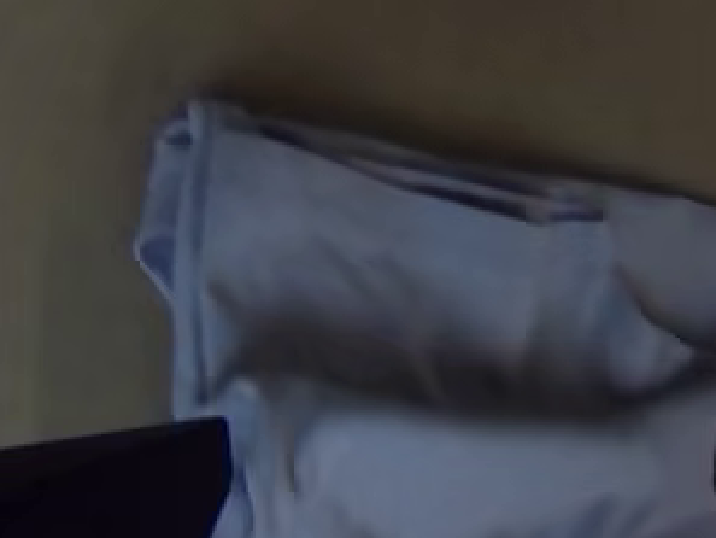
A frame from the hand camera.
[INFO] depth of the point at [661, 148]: 38.9 centimetres
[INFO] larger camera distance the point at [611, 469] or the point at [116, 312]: the point at [611, 469]
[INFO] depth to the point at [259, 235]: 25.2 centimetres
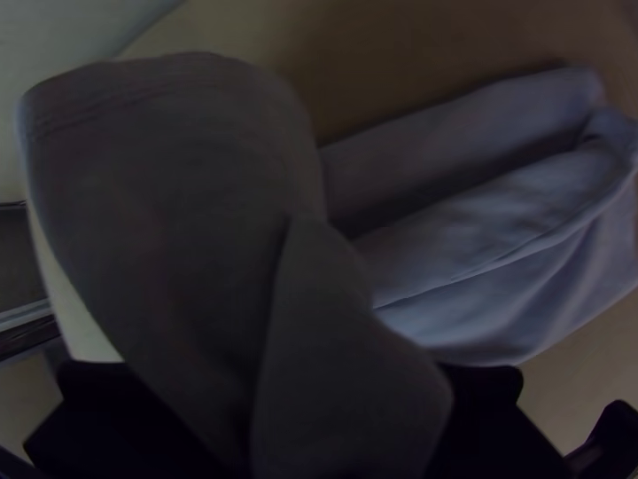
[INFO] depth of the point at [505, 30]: 16.9 centimetres
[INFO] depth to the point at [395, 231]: 18.9 centimetres
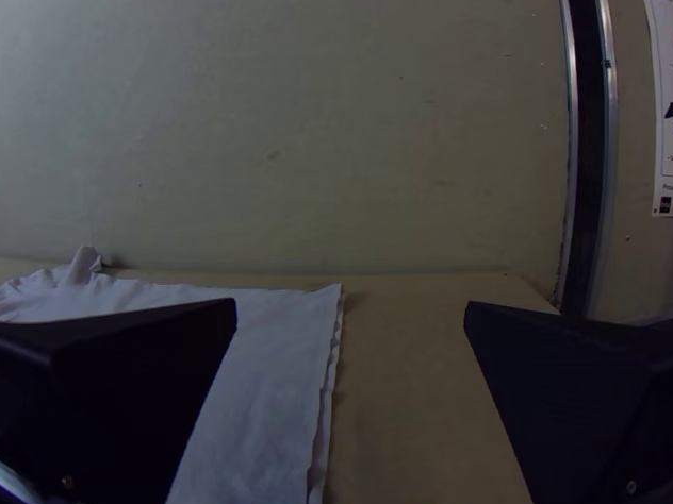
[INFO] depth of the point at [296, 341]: 37.0 centimetres
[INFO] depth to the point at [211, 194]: 56.6 centimetres
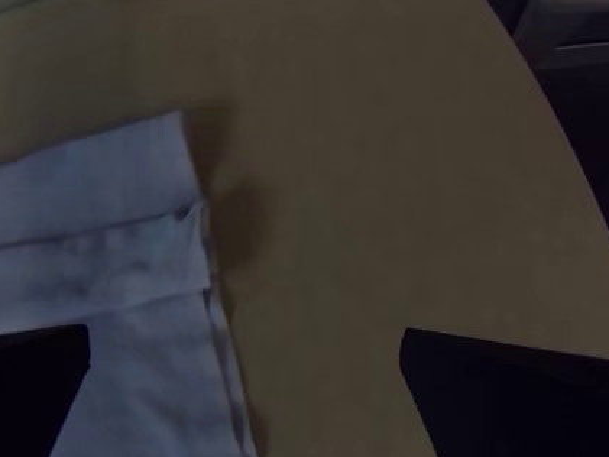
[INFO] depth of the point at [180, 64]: 36.2 centimetres
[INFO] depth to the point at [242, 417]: 27.2 centimetres
